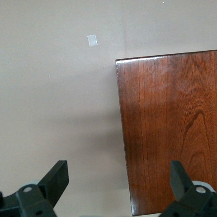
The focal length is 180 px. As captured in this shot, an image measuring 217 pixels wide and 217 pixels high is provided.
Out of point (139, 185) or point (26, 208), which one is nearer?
point (26, 208)

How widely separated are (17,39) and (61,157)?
0.383m

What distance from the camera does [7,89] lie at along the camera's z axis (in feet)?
1.809

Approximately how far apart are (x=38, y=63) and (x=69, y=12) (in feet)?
0.563

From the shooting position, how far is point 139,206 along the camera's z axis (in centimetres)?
37.9

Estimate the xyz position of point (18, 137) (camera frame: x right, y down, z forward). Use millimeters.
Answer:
(-289, 94, 582)

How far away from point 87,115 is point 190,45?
0.377 metres

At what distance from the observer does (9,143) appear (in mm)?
586

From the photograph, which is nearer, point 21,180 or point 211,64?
point 211,64

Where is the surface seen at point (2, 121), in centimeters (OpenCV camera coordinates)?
(-33.2, 3.9, 57.2)

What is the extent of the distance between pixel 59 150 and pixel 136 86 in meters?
0.379

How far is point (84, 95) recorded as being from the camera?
1.794 feet

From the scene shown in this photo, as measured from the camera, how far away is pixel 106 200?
2.033 ft

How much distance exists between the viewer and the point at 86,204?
62.5cm

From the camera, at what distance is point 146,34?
19.90 inches

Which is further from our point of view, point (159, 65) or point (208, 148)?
point (208, 148)

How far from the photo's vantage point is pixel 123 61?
0.323 m
